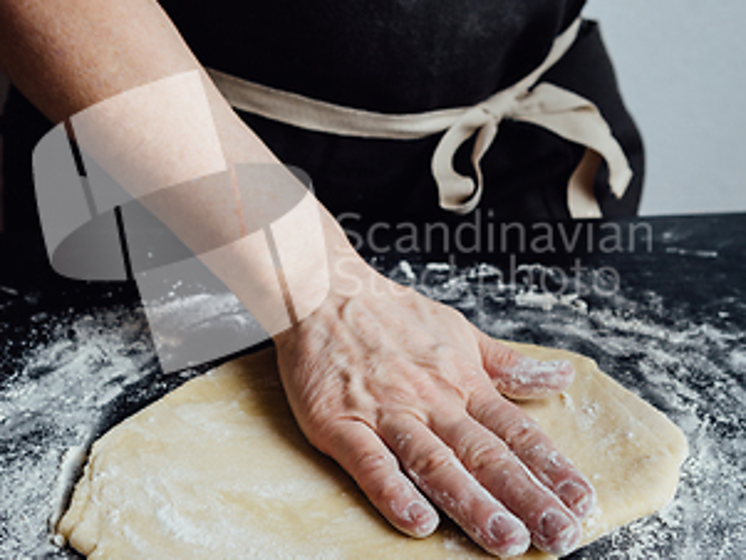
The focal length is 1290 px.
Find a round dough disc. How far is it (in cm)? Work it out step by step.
Pixel: (308, 519)
Opposite edges: (60, 524), (675, 474)
Apparent size = sqrt((675 - 60)**2 + (524 - 474)**2) = 617 px
Physical size ~ 30.2 cm
Depth = focal length * physical size / apparent size = 1290 * 30.2 / 617 = 63.1 cm
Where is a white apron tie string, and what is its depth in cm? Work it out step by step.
Pixel: (462, 130)
Opposite edges: (224, 95), (620, 149)
Apparent size = sqrt((620 - 224)**2 + (149 - 95)**2) = 400 px
Physical size ~ 26.5 cm
Depth = focal length * physical size / apparent size = 1290 * 26.5 / 400 = 85.5 cm
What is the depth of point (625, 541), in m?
0.610
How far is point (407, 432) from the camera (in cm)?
64.0
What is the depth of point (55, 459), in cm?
66.7
